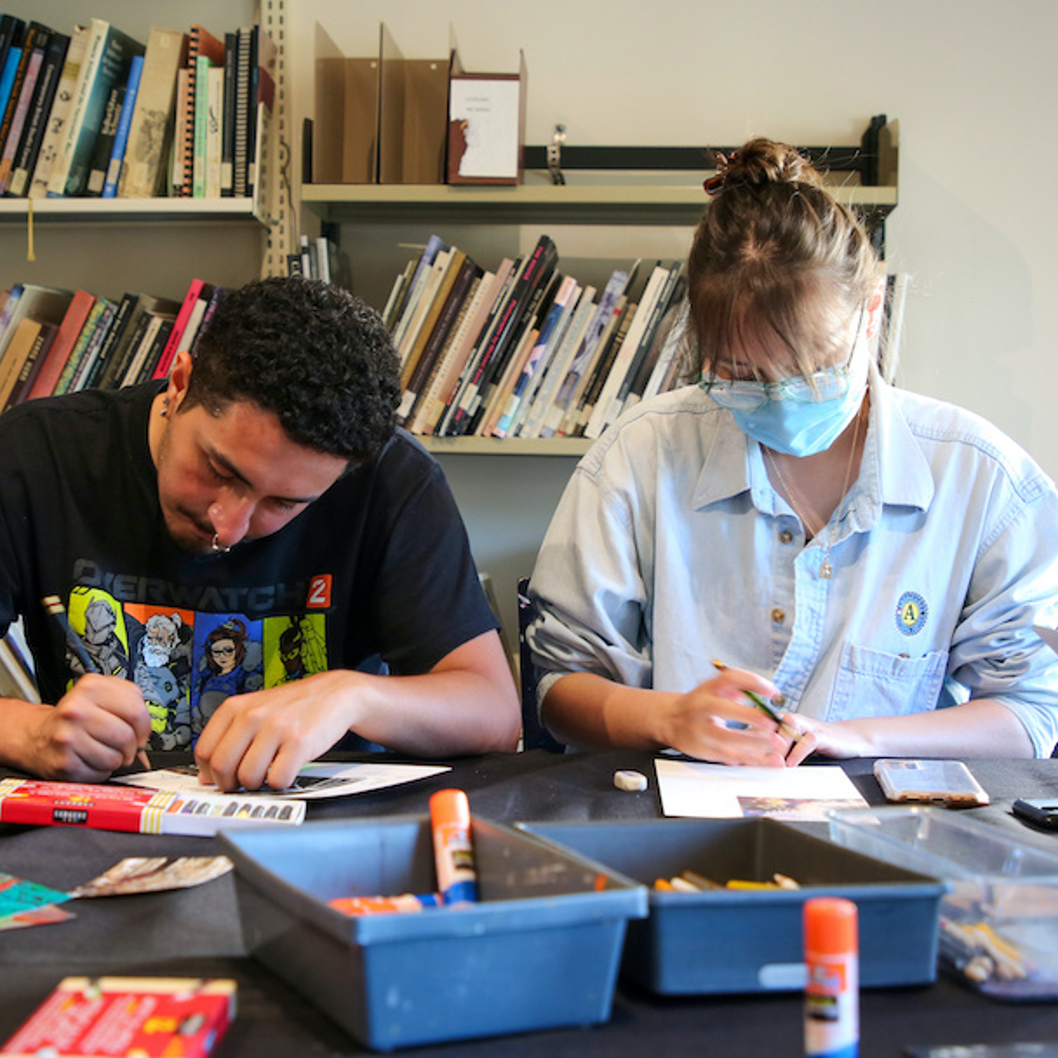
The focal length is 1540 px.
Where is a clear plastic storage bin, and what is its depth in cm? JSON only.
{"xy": [991, 897], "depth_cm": 87.1}
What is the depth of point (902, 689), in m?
1.60
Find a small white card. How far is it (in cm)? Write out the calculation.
Pixel: (754, 792)
Edges: (658, 789), (863, 799)
Size in the image = sqrt((863 - 658)^2 + (799 - 789)^2) = 205 px
True size: about 16.6 cm
Depth = focal length * true size / size in the image = 1540 * 16.6 / 205 = 124.7 cm
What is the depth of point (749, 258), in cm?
149.3
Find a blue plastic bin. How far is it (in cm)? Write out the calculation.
Pixel: (754, 914)
Edges: (521, 827), (933, 933)
Size in the image = sqrt((933 - 521)^2 + (933 - 827)^2) = 425 px
True size: about 23.5 cm
Depth = focal length * true size / size in the image = 1540 * 23.5 / 425 = 85.2 cm
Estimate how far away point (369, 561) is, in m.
1.58
